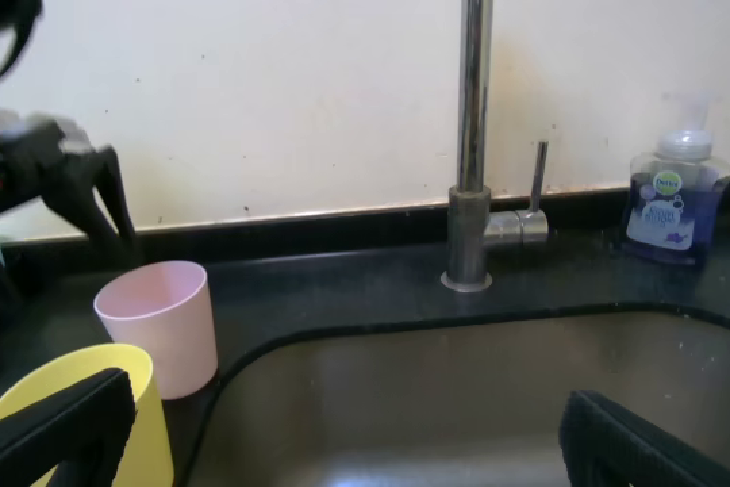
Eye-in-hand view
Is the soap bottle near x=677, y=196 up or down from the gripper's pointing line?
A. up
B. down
B.
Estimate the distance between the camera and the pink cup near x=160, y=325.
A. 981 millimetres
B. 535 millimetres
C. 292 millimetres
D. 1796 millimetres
C.
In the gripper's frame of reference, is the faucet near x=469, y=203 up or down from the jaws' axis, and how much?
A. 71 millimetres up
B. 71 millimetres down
B.
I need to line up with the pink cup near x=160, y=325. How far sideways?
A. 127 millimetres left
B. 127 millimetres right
A.
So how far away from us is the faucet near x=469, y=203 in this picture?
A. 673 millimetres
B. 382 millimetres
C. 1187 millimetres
B.
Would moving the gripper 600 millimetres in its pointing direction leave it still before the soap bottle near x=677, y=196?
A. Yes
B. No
B.
